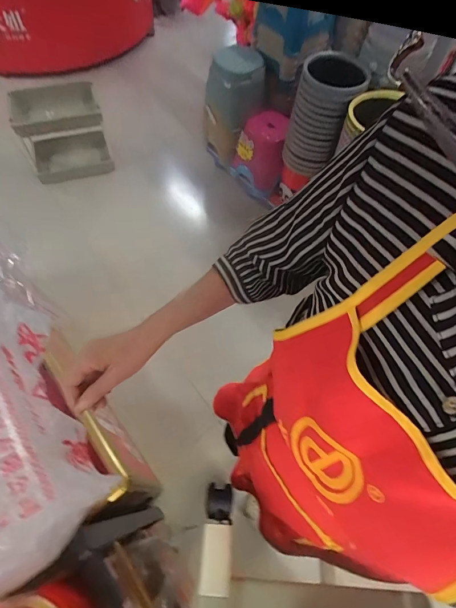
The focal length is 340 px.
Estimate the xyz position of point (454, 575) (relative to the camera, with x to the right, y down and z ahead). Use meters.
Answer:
(0.159, 0.190, 0.239)

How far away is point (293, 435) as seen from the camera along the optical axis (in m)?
0.353

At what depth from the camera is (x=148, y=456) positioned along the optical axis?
1287 mm

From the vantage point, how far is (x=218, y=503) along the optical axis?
46.1 centimetres

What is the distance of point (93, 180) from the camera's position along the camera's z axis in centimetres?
214.3

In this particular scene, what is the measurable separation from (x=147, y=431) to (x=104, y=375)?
0.992m

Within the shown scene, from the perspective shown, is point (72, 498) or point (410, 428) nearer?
point (410, 428)

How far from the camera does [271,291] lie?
520mm

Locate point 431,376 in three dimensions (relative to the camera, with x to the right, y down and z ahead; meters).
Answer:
(0.137, 0.049, 0.229)

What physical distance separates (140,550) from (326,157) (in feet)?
4.928

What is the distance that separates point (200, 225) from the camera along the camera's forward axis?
246.3 centimetres

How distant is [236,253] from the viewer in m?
0.480

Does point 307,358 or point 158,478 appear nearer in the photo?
point 307,358

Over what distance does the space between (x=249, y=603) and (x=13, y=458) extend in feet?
1.064

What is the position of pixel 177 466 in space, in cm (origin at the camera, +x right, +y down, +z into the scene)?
(-19.6, 63.3, 132.5)

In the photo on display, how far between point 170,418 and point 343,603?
1.013 metres

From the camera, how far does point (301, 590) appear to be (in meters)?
0.415

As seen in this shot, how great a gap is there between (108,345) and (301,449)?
0.842 ft

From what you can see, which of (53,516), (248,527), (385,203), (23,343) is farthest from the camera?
(248,527)

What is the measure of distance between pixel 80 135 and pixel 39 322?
78.74 inches

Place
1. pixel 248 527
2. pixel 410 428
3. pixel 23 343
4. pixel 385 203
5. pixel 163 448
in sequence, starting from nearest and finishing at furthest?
pixel 410 428, pixel 385 203, pixel 23 343, pixel 248 527, pixel 163 448

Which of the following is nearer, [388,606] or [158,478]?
[388,606]

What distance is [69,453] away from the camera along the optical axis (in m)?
0.492
